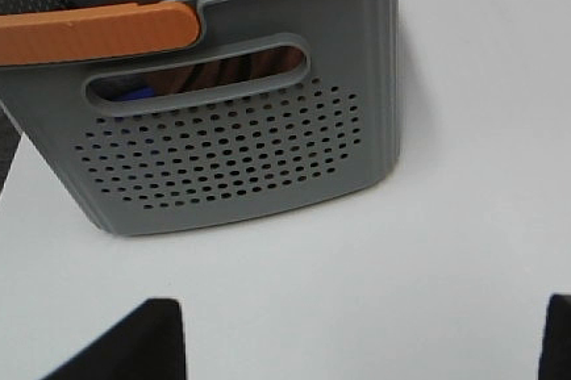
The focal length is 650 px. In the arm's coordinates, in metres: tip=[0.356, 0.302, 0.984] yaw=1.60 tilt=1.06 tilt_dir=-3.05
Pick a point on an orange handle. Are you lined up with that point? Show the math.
Orange handle: at (69, 32)
Spot straight below the gripper: below the image
Gap right in the image ≈ -0.152 m
Gap up in the image ≈ 0.209 m
Image right, in the arm's axes = (cos(yaw), sin(yaw)) = (cos(1.60), sin(1.60)) = (-0.029, 1.000)
Image up, in the arm's axes = (-sin(yaw), cos(yaw)) = (-1.000, -0.029)
Move = gap right × image right + gap up × image up = -0.152 × (-0.029, 1.000) + 0.209 × (-1.000, -0.029) = (-0.205, -0.158) m
Goal = tip + move = (0.356, 0.302) + (-0.205, -0.158) = (0.151, 0.144) m
Distance to move = √((-0.205)² + (-0.158)²) = 0.259 m
Lined up (within 0.02 m)? 0.259 ≥ 0.02, so no
